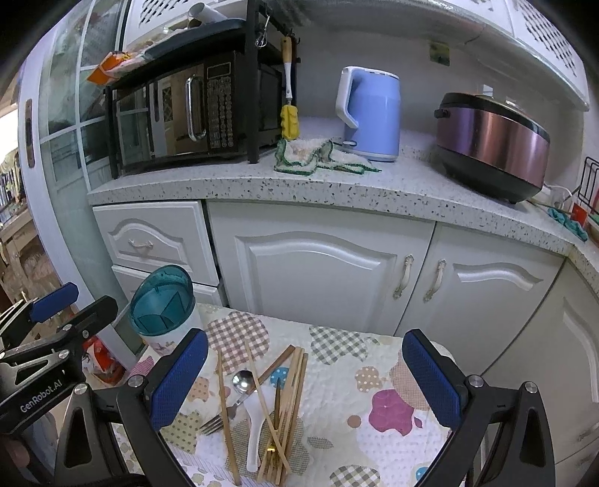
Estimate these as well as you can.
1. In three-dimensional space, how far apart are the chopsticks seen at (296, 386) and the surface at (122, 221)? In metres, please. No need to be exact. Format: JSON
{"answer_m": 0.59}
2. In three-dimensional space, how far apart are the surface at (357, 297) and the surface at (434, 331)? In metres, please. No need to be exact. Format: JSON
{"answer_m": 0.24}
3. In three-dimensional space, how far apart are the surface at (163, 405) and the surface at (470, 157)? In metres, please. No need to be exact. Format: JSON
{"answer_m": 0.56}
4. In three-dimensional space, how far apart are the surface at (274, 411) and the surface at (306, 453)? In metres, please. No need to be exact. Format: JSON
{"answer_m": 0.08}
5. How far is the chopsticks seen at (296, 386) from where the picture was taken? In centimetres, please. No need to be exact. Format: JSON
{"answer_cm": 33}
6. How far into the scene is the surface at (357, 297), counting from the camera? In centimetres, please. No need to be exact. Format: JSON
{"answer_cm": 49}
